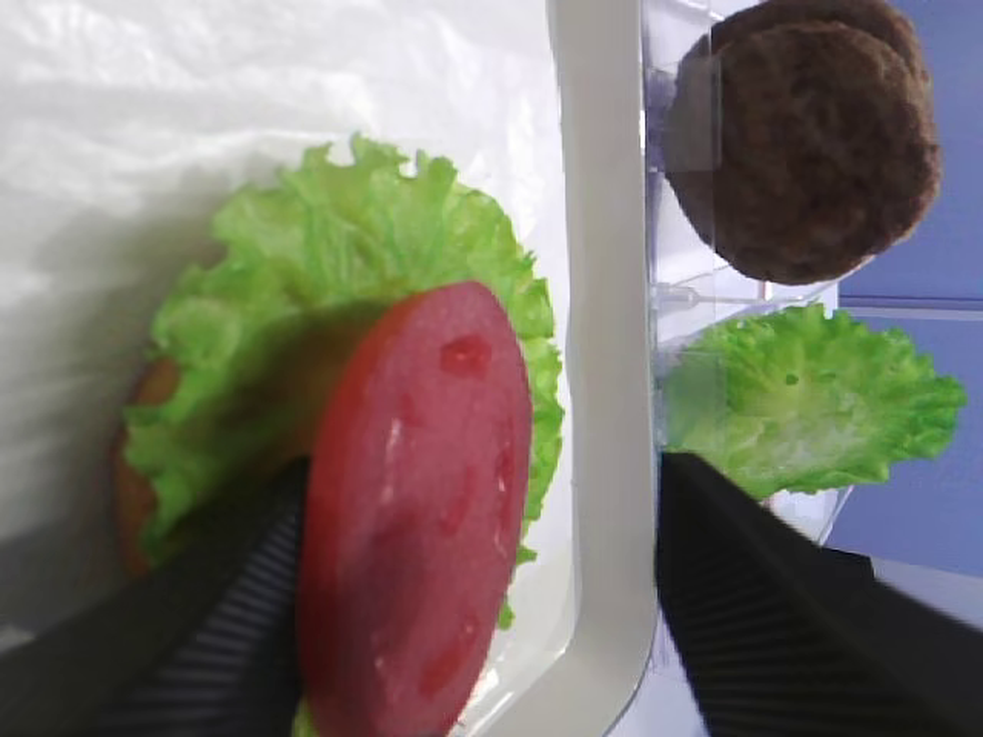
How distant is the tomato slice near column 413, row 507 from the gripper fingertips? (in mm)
15
